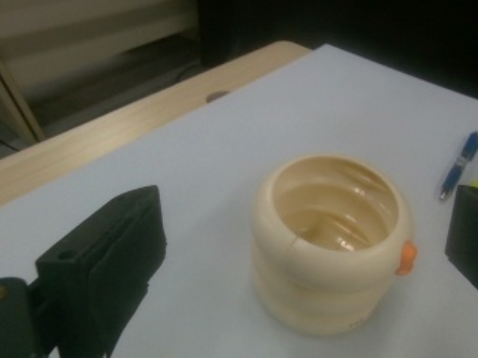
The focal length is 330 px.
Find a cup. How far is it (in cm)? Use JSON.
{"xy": [327, 279], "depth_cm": 17.6}
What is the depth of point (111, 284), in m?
0.07
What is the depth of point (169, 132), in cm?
39.4
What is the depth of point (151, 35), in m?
1.57
